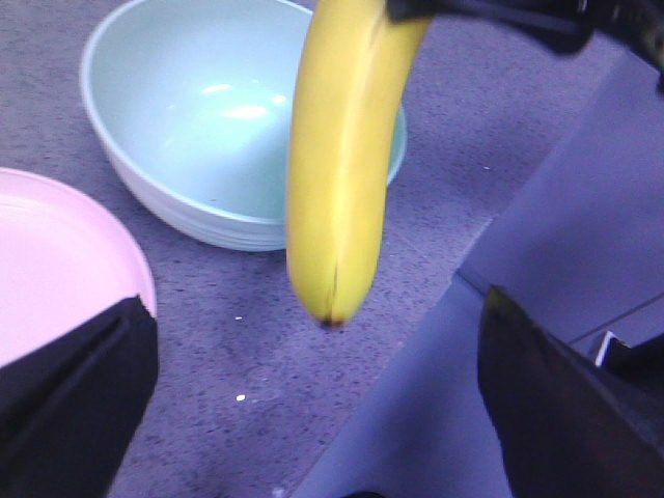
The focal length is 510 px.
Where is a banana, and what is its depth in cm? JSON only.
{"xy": [358, 54], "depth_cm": 17.7}
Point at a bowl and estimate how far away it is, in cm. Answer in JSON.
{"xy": [188, 80], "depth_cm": 38.3}
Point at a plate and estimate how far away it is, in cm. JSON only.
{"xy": [73, 259], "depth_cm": 31.3}
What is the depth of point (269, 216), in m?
0.373
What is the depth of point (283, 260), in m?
0.365
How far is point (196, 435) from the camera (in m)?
0.289
